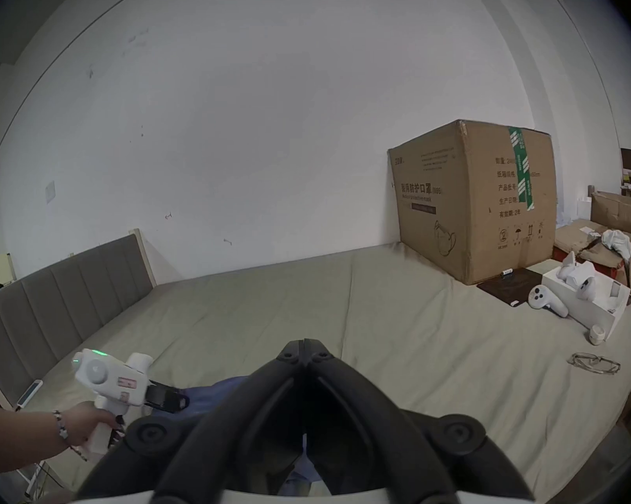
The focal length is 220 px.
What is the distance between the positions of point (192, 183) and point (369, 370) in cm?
117.5

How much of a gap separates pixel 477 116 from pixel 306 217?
50.40 inches

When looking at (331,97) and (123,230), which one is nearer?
(331,97)

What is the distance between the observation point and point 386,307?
579 millimetres

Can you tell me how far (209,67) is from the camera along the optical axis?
85.7 cm

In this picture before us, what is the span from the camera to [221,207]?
1084mm

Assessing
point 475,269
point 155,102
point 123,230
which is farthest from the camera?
point 123,230

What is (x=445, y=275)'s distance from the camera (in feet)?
2.247

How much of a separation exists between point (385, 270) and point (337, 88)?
0.932m

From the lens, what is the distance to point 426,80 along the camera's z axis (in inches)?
36.52

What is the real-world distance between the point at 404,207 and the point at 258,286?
77.5 centimetres

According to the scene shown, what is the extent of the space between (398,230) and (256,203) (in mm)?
771

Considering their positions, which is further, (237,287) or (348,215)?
(348,215)

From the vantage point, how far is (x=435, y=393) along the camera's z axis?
28.7cm

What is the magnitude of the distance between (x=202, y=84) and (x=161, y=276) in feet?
3.873

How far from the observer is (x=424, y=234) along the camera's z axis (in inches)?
33.85

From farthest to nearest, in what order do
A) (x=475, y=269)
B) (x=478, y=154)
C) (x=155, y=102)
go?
(x=155, y=102)
(x=475, y=269)
(x=478, y=154)

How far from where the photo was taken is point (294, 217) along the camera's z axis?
3.676 ft

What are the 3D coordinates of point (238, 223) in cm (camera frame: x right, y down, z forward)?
(-40.0, -15.1, 111.2)

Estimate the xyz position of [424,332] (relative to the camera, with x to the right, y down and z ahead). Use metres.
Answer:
(0.248, 0.181, 0.447)

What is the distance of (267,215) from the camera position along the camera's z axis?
1109mm

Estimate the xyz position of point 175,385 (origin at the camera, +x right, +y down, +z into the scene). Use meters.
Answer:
(-0.309, 0.301, 0.371)

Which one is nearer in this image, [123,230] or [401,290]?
[401,290]
